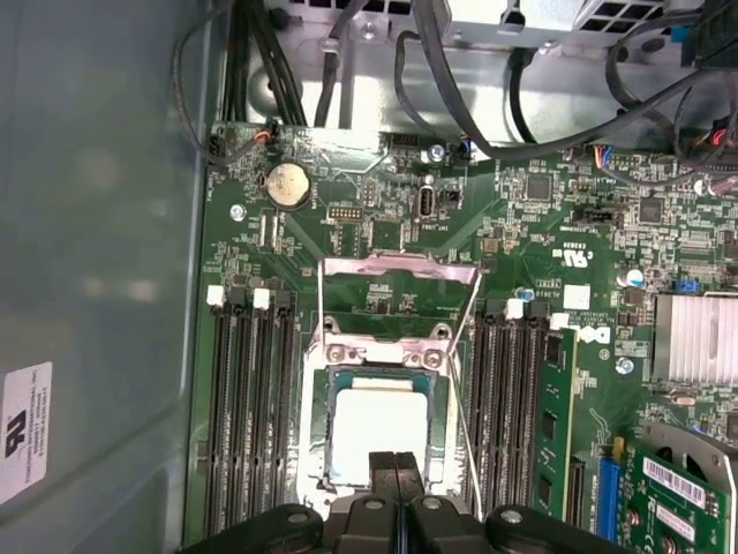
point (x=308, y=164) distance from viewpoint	222 millimeters
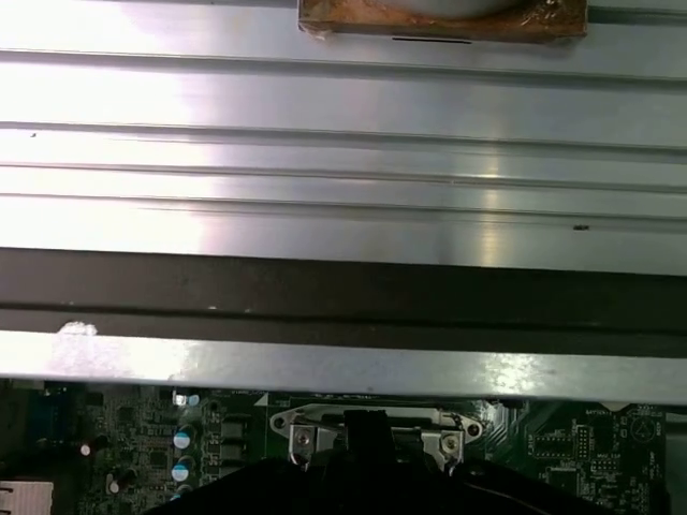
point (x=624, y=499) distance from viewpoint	206 millimeters
